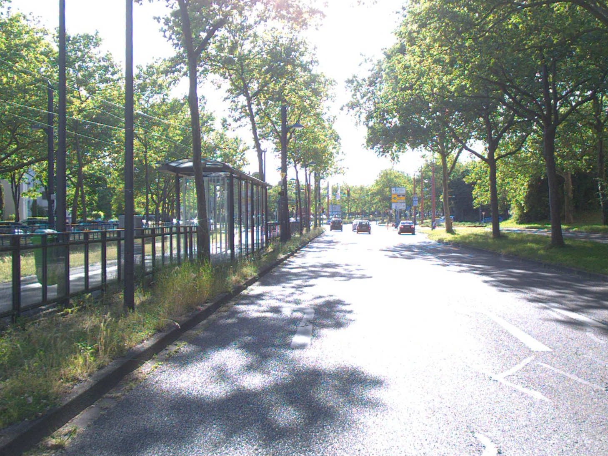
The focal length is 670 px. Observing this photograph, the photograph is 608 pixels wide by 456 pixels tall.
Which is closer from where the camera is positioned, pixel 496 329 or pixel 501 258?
pixel 496 329

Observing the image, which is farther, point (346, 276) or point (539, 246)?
point (539, 246)

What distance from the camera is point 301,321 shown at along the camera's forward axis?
9909 mm

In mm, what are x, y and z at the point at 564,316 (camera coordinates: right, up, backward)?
(4204, -1364, -10641)

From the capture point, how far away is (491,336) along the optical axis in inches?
343

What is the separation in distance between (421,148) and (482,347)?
57302 mm

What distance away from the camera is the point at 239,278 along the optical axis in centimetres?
1453

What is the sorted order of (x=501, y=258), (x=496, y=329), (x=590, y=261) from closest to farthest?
(x=496, y=329) < (x=590, y=261) < (x=501, y=258)

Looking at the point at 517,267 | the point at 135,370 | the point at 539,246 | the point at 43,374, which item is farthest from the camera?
the point at 539,246

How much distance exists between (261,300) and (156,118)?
1627 inches

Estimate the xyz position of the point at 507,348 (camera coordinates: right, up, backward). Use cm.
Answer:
(245, -138, -799)

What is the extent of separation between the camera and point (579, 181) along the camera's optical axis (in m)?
63.1

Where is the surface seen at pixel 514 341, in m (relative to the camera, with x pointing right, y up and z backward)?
(2.67, -1.38, -8.45)

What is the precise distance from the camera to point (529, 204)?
66.1m

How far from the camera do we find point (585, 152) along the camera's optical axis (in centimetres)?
5726

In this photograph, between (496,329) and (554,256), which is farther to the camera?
(554,256)

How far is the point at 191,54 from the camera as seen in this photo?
15.1 metres

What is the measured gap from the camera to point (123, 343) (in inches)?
281

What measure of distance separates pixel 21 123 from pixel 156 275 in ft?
95.7

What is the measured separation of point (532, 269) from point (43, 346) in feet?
55.4

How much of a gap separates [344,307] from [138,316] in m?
3.92

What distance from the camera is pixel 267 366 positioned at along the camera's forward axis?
700 cm

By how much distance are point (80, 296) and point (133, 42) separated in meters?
3.41
